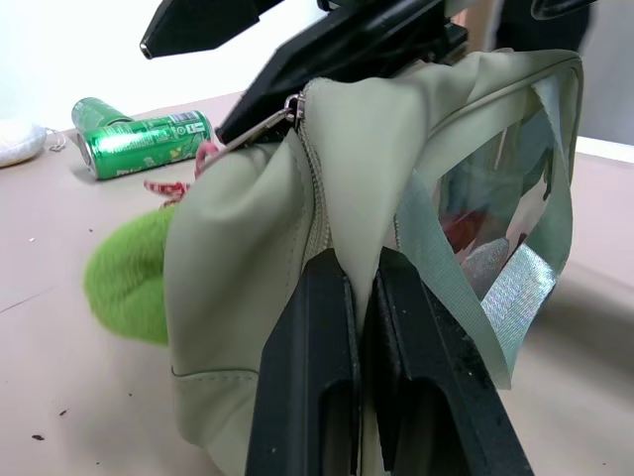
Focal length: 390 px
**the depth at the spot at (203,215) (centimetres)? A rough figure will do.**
Looks like 10 cm.

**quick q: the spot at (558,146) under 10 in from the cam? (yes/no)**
Yes

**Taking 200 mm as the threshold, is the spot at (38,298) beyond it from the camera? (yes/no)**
Yes

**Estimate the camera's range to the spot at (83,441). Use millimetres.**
About 179 mm.

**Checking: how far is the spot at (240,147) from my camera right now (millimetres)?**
The camera is 114 mm from the spot at (240,147).

